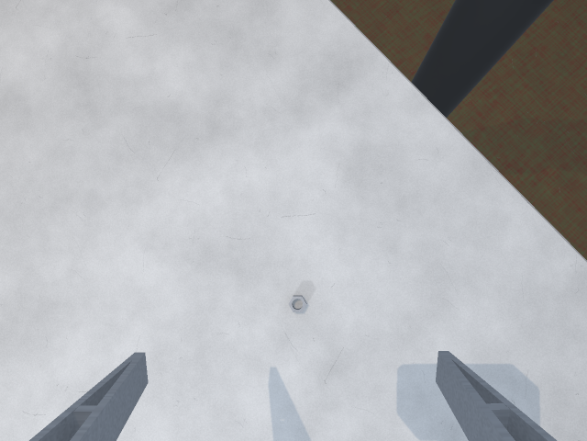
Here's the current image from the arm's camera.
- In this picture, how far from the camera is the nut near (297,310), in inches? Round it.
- Estimated at 9 in.
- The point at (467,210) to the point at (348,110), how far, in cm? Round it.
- Approximately 10 cm.
